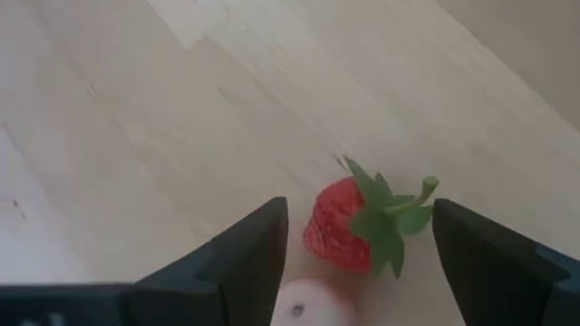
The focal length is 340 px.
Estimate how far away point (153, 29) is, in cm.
16.3
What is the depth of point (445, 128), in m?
0.133
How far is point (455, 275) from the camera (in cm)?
9.3
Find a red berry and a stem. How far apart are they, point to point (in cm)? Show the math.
Red berry: pixel (329, 239), depth ≈ 11.4 cm
Stem: pixel (394, 211), depth ≈ 11.8 cm
Offset across the image ≈ 2.4 cm
Depth offset = 11.8 - 11.4 = 0.4 cm
Total distance = sqrt(offset across the image^2 + depth offset^2) = sqrt(2.4^2 + 0.4^2) = 2.4 cm
